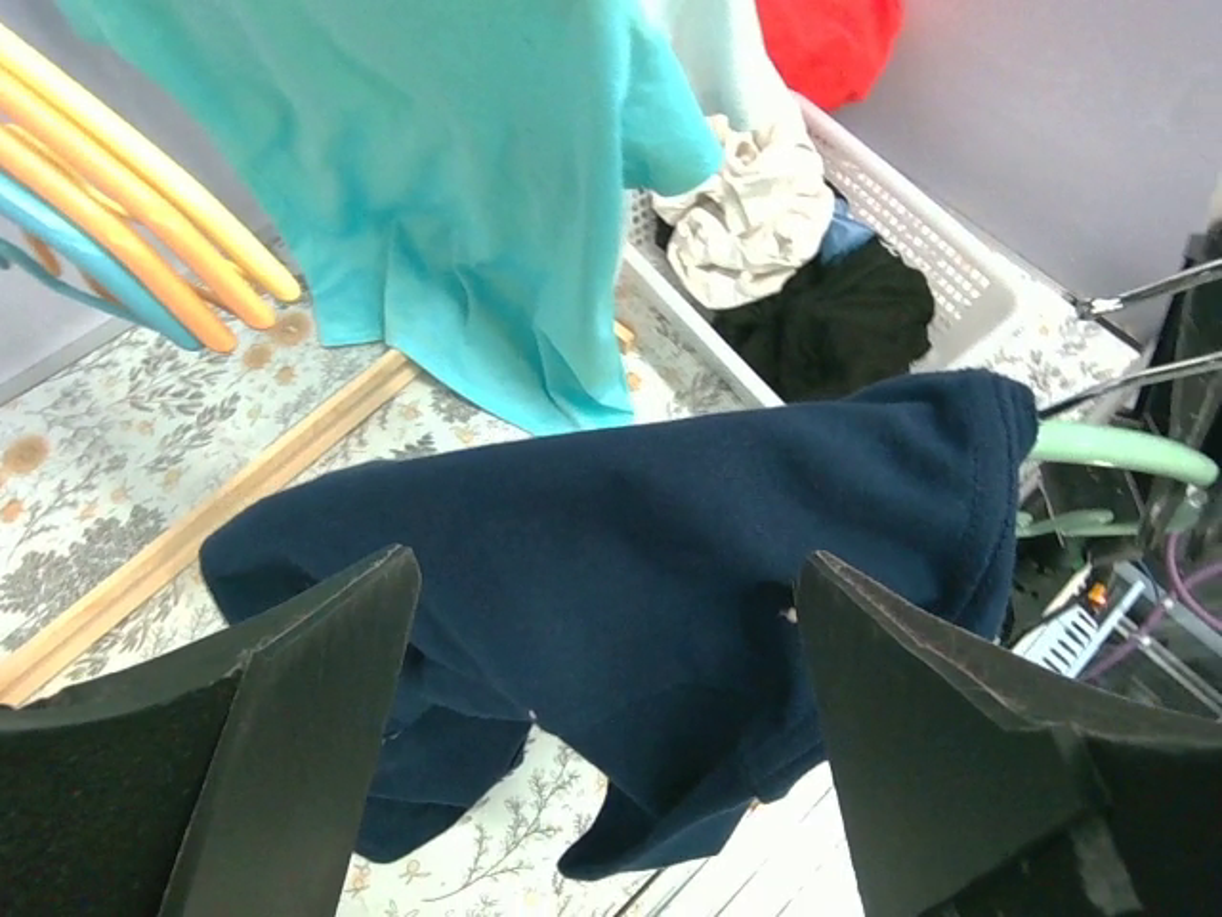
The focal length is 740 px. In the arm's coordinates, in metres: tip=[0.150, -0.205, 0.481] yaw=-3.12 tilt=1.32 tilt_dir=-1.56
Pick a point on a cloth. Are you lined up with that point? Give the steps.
Cloth: pixel (608, 572)
Going straight down, the gripper lands at: (594, 622)
Gap right in the picture ≈ 0.003 m
Gap up in the picture ≈ 0.011 m
Picture right, in the arm's axes = (cos(yaw), sin(yaw)) = (cos(-3.12), sin(-3.12)) = (-1.000, -0.022)
Picture up, in the arm's axes = (-sin(yaw), cos(yaw)) = (0.022, -1.000)
Move = gap right × picture right + gap up × picture up = 0.003 × (-1.000, -0.022) + 0.011 × (0.022, -1.000) = (-0.003, -0.011) m
Goal = tip + move = (0.150, -0.205) + (-0.003, -0.011) = (0.147, -0.216) m
Distance to move = √((-0.003)² + (-0.011)²) = 0.011 m
Lined up (within 0.02 m)? 0.011 < 0.02, so yes
